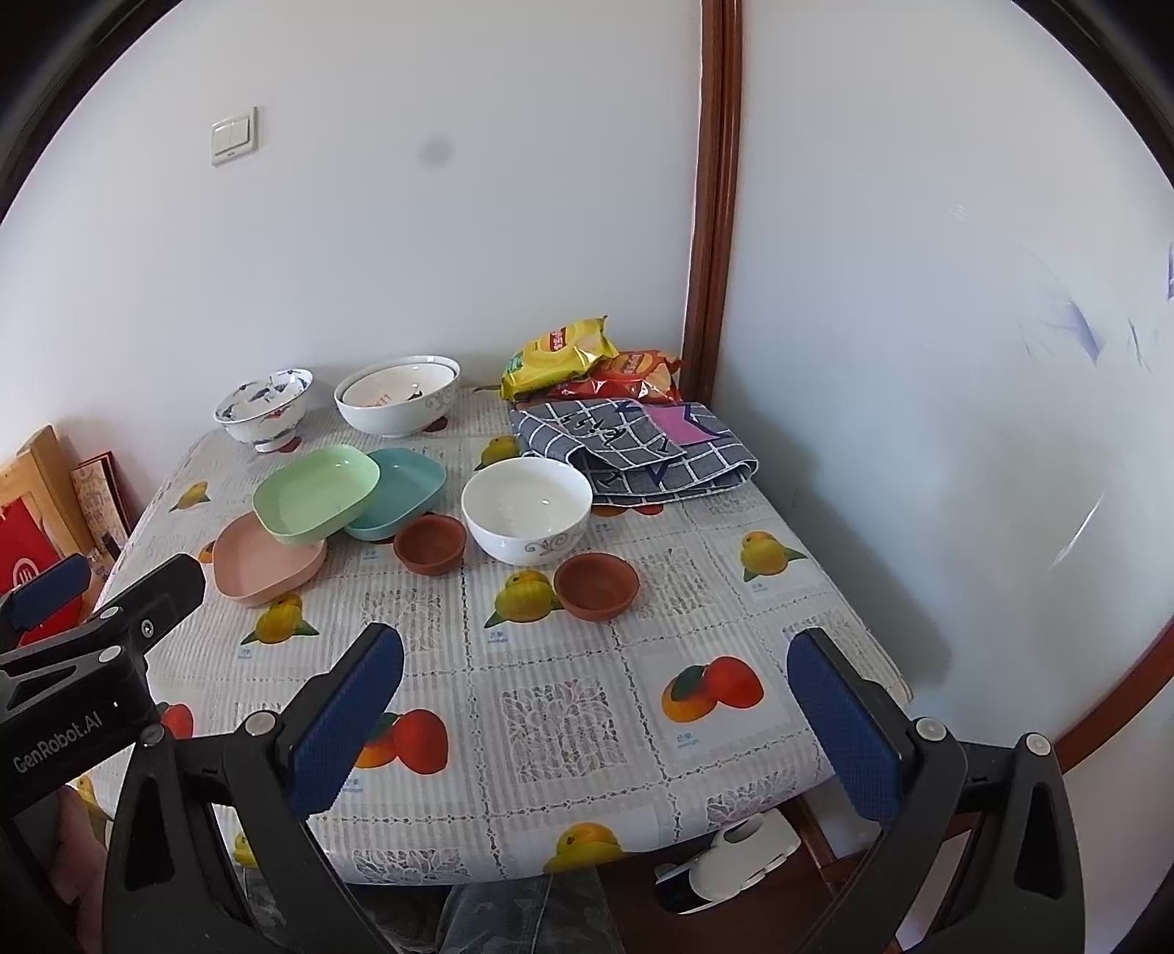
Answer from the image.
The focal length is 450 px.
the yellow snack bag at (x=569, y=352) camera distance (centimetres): 63.6
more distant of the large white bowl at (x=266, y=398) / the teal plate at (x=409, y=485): large white bowl
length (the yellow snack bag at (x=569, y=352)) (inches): 6.5
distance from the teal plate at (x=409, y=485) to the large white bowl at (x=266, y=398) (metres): 0.392
